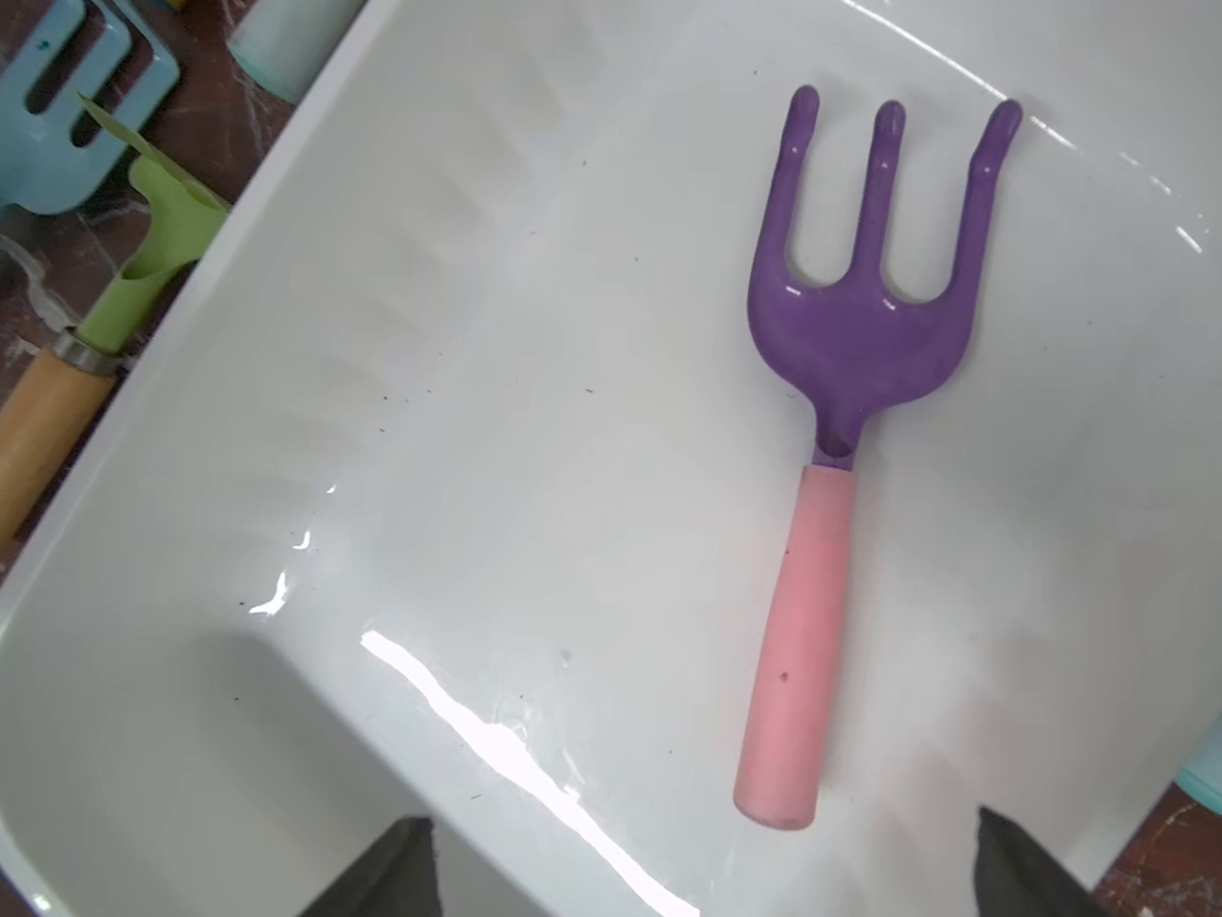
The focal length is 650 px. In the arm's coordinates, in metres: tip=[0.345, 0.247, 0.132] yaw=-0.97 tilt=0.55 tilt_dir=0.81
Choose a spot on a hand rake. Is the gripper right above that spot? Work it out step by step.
Hand rake: pixel (806, 612)
Going straight down, the gripper lands at: (746, 668)
Gap right in the image ≈ 0.019 m
Gap up in the image ≈ 0.019 m
Image right, in the arm's axes = (cos(yaw), sin(yaw)) = (cos(-0.97), sin(-0.97)) = (0.565, -0.825)
Image up, in the arm's axes = (-sin(yaw), cos(yaw)) = (0.825, 0.565)
Move = gap right × image right + gap up × image up = 0.019 × (0.565, -0.825) + 0.019 × (0.825, 0.565) = (0.026, -0.005) m
Target = tip + move = (0.345, 0.247) + (0.026, -0.005) = (0.371, 0.242) m
Distance to move = √(0.026² + (-0.005)²) = 0.026 m
Lined up (within 0.02 m)? 0.026 ≥ 0.02, so no
